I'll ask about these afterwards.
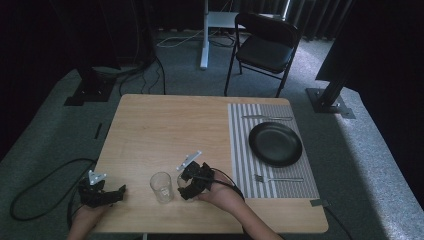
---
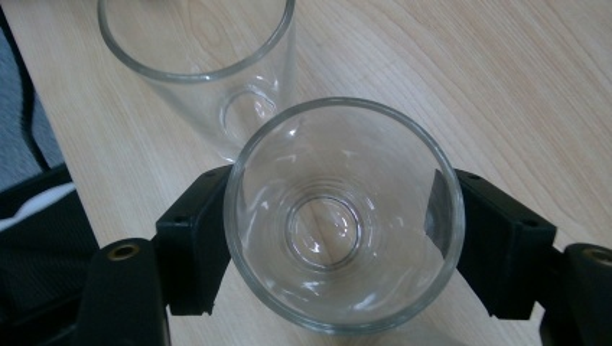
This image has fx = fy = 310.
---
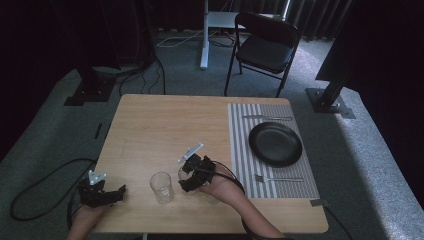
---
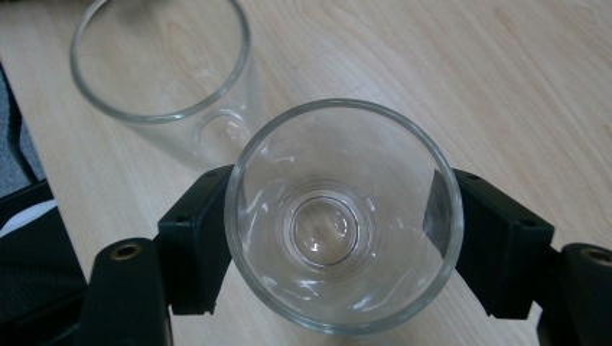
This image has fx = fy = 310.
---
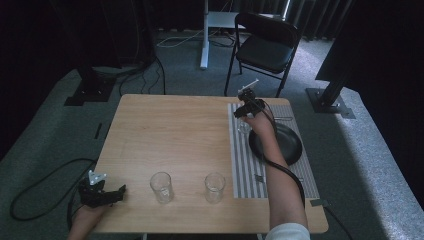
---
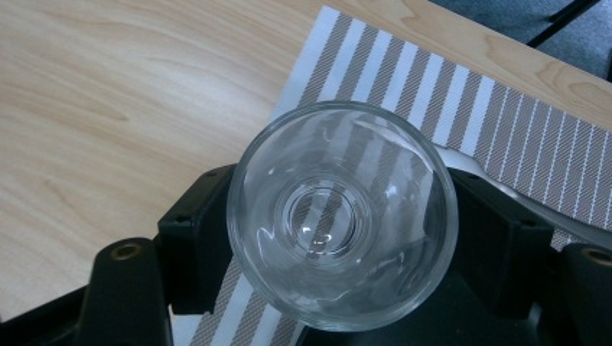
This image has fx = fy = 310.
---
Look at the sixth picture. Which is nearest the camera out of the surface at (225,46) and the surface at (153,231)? the surface at (153,231)
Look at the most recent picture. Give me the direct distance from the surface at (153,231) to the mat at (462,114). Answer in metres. 0.237 metres
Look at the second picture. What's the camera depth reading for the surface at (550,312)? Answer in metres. 0.068 metres
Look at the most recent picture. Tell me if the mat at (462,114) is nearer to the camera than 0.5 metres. yes
